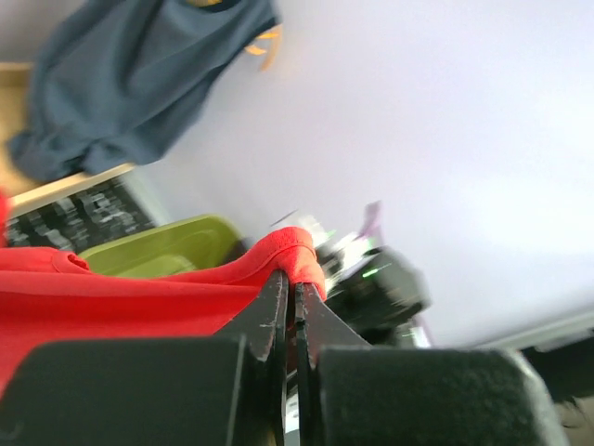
<question>In the actual world, the spot at pixel <387, 163> is how far from the spot at pixel <570, 364> (inches)? Digits only.</question>
<answer>23.6</answer>
<question>In the actual world, the spot at pixel <148, 57> is how far from the spot at pixel <16, 92> (inches)? Digits only.</question>
<answer>11.5</answer>
<question>In the actual world, the spot at pixel <58, 364> is how far from the spot at pixel <229, 83> (inches)? Digits only.</question>
<answer>30.1</answer>
